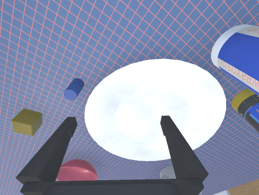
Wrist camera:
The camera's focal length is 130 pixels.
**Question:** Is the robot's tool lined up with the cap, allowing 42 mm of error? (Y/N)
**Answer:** N.

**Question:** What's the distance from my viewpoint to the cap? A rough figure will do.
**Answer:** About 161 mm.

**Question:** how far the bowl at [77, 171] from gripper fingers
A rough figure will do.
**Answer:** About 286 mm.

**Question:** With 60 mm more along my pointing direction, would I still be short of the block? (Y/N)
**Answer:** N.

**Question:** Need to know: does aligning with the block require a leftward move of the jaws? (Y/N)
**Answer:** Y.

